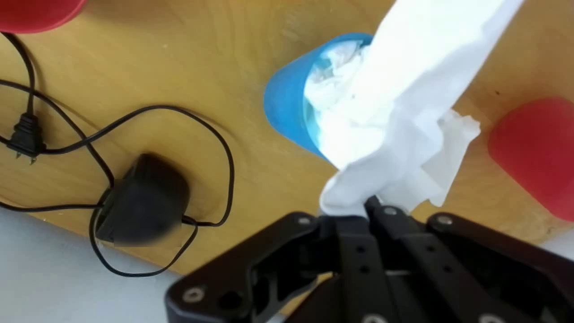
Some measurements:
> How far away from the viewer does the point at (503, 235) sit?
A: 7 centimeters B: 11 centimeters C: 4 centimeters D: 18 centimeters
B
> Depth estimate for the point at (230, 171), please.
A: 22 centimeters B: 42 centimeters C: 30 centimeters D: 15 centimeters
C
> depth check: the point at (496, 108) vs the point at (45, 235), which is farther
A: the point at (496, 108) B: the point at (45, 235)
B
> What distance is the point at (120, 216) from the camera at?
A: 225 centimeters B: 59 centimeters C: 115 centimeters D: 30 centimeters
D
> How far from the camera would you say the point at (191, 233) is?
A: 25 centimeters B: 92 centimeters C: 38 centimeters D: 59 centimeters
C
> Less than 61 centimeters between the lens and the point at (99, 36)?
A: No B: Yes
B
